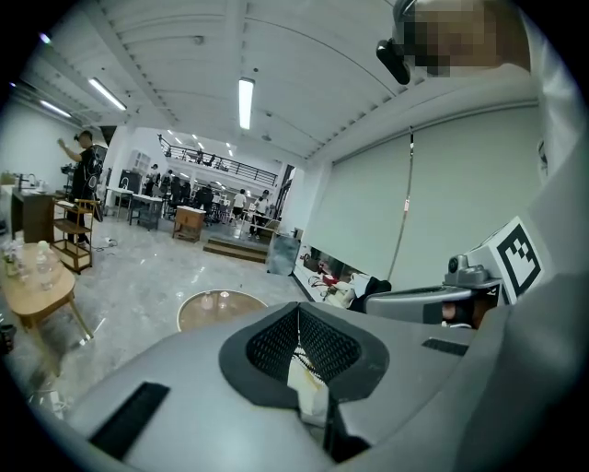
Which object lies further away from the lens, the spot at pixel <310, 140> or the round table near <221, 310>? That would be the spot at pixel <310, 140>.
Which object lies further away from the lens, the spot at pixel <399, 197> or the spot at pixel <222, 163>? That would be the spot at pixel <222, 163>.
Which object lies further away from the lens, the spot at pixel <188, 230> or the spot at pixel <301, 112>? That would be the spot at pixel <188, 230>.
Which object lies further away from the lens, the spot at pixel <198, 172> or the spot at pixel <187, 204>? That would be the spot at pixel <198, 172>.
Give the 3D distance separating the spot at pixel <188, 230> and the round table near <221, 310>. About 2.97m apart.
